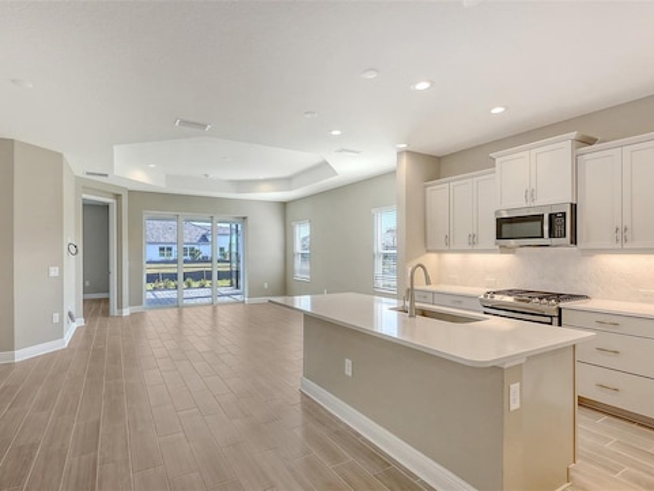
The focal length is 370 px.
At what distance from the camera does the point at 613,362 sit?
10.2ft

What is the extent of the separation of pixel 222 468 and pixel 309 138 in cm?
341

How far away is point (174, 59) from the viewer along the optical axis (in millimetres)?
2490

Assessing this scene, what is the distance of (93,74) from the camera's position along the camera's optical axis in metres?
2.64

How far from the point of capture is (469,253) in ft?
16.2

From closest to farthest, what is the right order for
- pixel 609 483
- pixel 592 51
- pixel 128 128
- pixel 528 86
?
pixel 609 483 < pixel 592 51 < pixel 528 86 < pixel 128 128

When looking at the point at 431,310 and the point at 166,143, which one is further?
the point at 166,143

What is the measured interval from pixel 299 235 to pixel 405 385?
283 inches

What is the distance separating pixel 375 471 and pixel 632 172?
3212mm

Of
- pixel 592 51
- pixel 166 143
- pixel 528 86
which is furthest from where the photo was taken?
pixel 166 143

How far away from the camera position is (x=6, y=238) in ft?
13.6

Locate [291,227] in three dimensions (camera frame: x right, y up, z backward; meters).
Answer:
(-0.95, 0.46, -9.55)

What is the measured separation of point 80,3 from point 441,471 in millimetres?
3239

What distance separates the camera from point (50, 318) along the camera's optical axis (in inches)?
186

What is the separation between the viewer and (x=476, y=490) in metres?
1.94

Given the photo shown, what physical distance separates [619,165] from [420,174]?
7.28 ft

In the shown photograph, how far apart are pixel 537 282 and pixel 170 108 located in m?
4.21

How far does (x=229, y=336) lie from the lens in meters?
5.63

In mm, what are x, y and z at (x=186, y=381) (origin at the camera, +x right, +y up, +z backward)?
(-1450, -1399, -3706)

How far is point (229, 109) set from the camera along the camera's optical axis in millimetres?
3380

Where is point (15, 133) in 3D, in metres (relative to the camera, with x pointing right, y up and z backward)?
(-3.54, 1.27, -3.97)

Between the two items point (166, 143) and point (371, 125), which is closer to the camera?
point (371, 125)

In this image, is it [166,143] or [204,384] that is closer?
[204,384]
